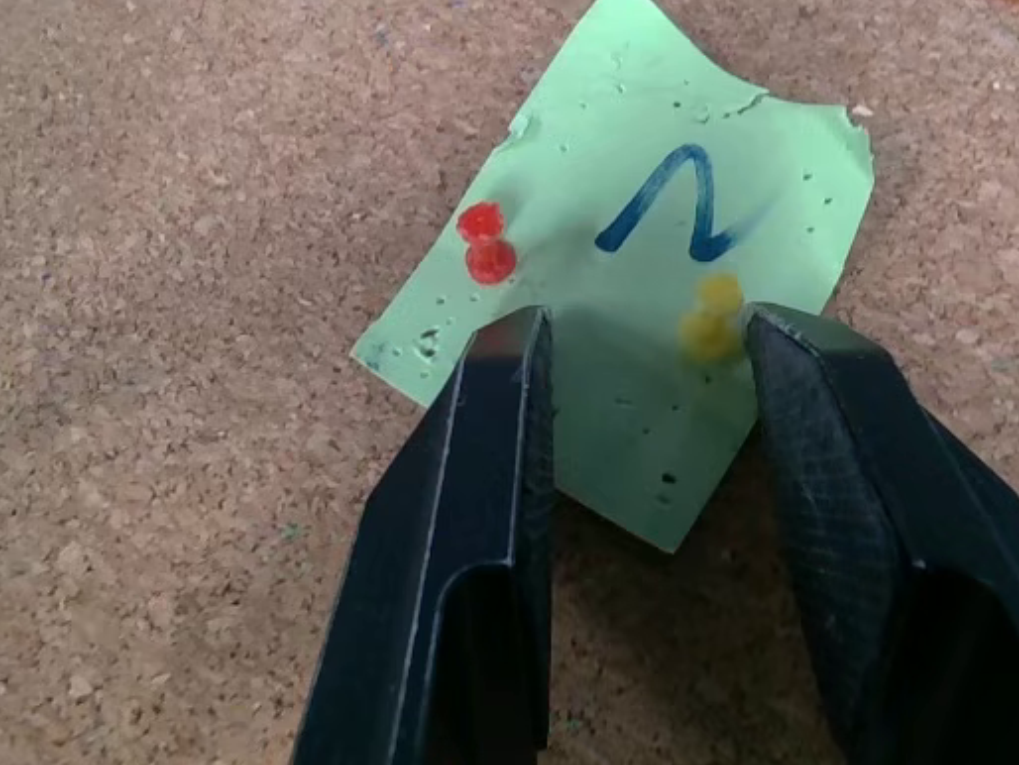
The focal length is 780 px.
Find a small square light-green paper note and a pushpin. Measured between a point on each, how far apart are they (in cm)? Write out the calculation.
Small square light-green paper note: at (629, 115), depth ≈ 12.8 cm
Pushpin: at (492, 258), depth ≈ 11.4 cm
Difference across the image ≈ 3.2 cm
Depth difference = 12.8 - 11.4 = 1.4 cm
Total distance = √(difference across the image² + depth difference²) = √(3.2² + 1.4²) = 3.5 cm
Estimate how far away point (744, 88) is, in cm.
12.9
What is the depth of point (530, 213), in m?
0.120
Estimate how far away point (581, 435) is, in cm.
10.3
